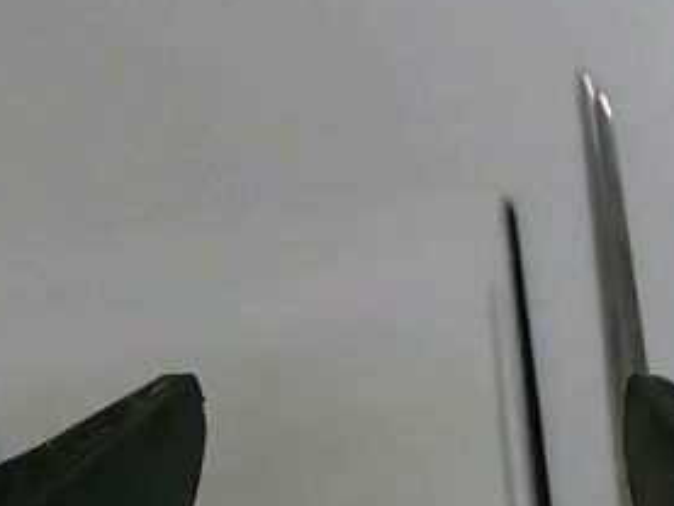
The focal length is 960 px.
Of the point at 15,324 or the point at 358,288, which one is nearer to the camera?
the point at 358,288

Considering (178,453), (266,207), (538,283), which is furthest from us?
(266,207)

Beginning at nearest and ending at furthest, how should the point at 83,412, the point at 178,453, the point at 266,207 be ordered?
the point at 178,453
the point at 266,207
the point at 83,412

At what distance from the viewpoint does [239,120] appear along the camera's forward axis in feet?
1.030

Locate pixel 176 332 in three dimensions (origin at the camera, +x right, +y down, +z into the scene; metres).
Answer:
(-0.053, 0.027, 0.324)

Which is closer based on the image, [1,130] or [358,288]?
[358,288]

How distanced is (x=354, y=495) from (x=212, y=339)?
69 millimetres

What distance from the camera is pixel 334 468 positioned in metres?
0.313

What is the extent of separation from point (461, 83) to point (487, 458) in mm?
119

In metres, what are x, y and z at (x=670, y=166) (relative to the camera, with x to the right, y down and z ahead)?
(0.101, -0.026, 0.280)

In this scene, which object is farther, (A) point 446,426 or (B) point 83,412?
(B) point 83,412

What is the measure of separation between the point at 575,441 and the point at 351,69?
13.7 centimetres

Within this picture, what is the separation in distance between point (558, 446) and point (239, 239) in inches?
4.82

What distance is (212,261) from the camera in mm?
319

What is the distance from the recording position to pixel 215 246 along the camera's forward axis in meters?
0.319

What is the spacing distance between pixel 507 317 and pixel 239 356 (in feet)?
0.293

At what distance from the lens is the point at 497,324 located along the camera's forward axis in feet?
0.973

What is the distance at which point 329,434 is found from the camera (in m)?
0.312

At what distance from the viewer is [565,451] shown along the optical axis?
293 mm

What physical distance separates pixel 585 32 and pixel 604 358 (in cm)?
10.0

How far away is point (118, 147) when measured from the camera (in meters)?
0.325

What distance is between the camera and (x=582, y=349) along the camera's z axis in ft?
0.952

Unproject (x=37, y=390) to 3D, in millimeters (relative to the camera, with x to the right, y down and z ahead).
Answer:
(-102, 48, 338)
